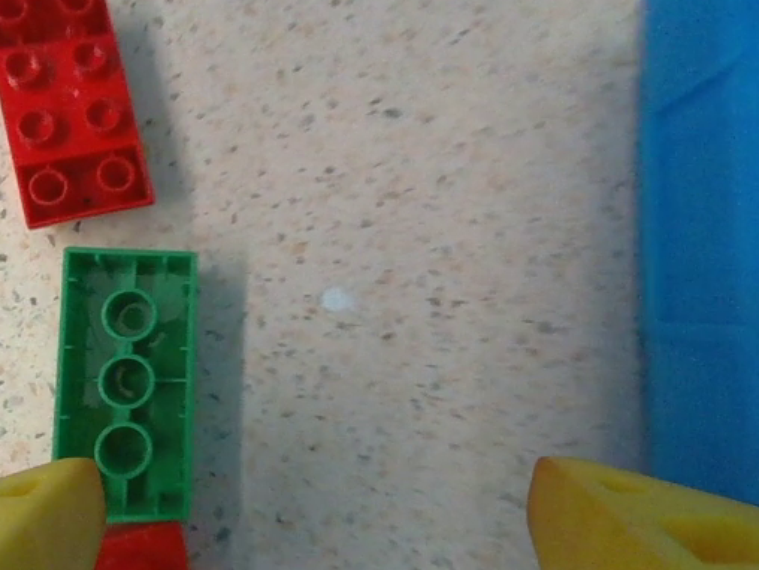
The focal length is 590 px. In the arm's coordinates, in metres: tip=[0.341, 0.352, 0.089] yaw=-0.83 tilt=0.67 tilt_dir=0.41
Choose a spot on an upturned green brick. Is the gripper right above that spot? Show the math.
Upturned green brick: pixel (126, 386)
Spot straight below the gripper: (249, 436)
Error right in the image ≈ -0.034 m
Error up in the image ≈ 0.015 m
Image right, in the arm's axes = (cos(yaw), sin(yaw)) = (cos(-0.83), sin(-0.83)) = (0.675, -0.738)
Image up, in the arm's axes = (-sin(yaw), cos(yaw)) = (0.738, 0.675)
Move = error right × image right + error up × image up = -0.034 × (0.675, -0.738) + 0.015 × (0.738, 0.675) = (-0.012, 0.035) m
Target = tip + move = (0.341, 0.352) + (-0.012, 0.035) = (0.329, 0.387) m
Length of the move = √((-0.012)² + 0.035²) = 0.037 m
Lined up (within 0.02 m)? 0.037 ≥ 0.02, so no
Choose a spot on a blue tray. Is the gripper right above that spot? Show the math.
Blue tray: pixel (716, 235)
Spot straight below the gripper: (249, 436)
Error right in the image ≈ 0.114 m
Error up in the image ≈ 0.053 m
Image right, in the arm's axes = (cos(yaw), sin(yaw)) = (cos(-0.83), sin(-0.83)) = (0.675, -0.738)
Image up, in the arm's axes = (-sin(yaw), cos(yaw)) = (0.738, 0.675)
Move = error right × image right + error up × image up = 0.114 × (0.675, -0.738) + 0.053 × (0.738, 0.675) = (0.116, -0.048) m
Target = tip + move = (0.341, 0.352) + (0.116, -0.048) = (0.457, 0.304) m
Length of the move = √(0.116² + (-0.048)²) = 0.126 m
Lined up (within 0.02 m)? 0.126 ≥ 0.02, so no
